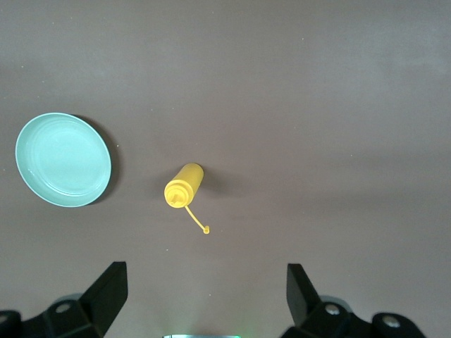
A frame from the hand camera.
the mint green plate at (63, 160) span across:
8.0 inches
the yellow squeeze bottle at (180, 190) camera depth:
16.8 inches
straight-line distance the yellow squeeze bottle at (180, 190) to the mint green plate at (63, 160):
12.4 inches
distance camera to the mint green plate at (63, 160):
22.6 inches
